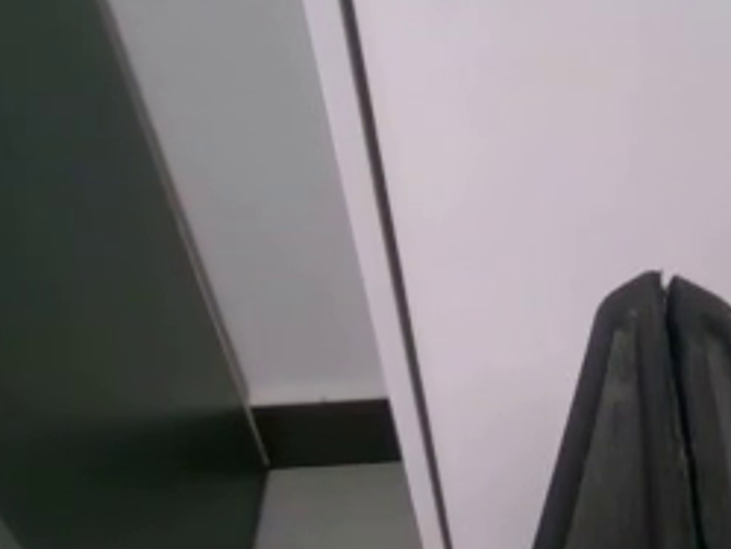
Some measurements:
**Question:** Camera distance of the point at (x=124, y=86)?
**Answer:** Around 570mm.

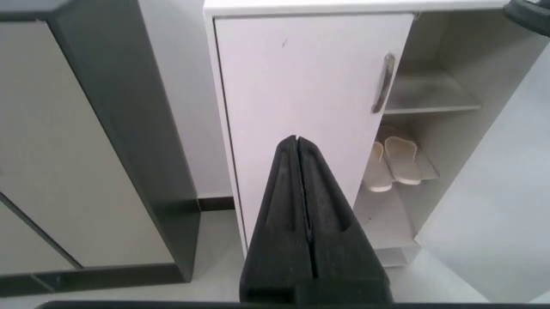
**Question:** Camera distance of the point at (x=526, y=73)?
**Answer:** Around 412mm.

